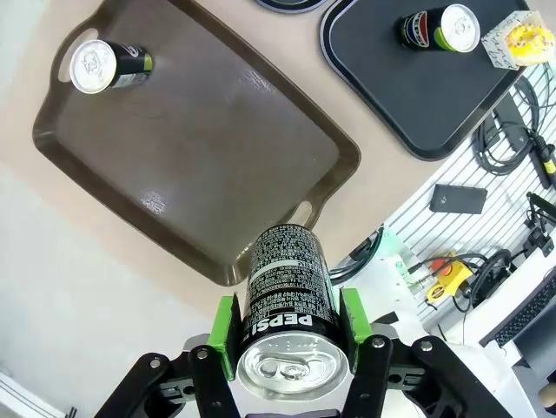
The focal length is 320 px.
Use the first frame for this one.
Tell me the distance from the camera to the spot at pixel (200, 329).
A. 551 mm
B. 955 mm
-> A. 551 mm
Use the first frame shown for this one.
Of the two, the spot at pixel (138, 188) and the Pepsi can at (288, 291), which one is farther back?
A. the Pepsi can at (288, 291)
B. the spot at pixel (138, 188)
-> B. the spot at pixel (138, 188)
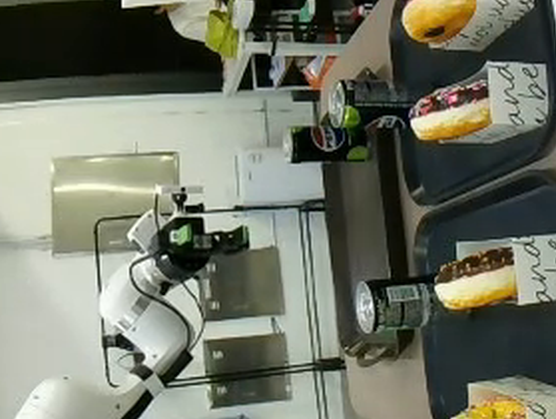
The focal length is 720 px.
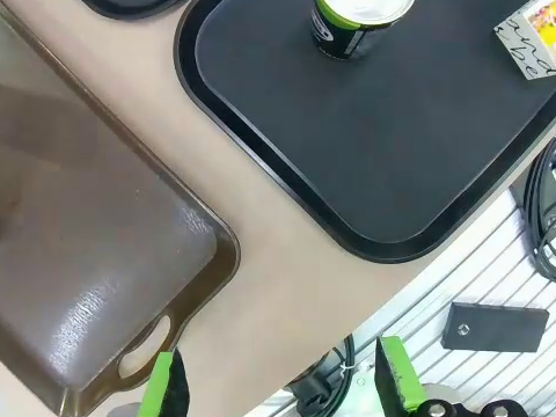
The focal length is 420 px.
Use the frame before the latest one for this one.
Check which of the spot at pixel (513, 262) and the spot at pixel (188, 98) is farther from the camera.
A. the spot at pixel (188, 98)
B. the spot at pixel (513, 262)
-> A. the spot at pixel (188, 98)
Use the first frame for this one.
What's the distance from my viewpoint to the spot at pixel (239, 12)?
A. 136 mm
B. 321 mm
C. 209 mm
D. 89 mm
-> B. 321 mm
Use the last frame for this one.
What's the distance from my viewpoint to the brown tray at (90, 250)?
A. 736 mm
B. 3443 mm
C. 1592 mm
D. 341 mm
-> D. 341 mm
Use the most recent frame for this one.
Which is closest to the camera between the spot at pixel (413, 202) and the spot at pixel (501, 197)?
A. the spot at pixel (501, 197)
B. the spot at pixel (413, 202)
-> B. the spot at pixel (413, 202)
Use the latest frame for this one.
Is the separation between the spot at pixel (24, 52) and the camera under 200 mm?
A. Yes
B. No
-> B. No
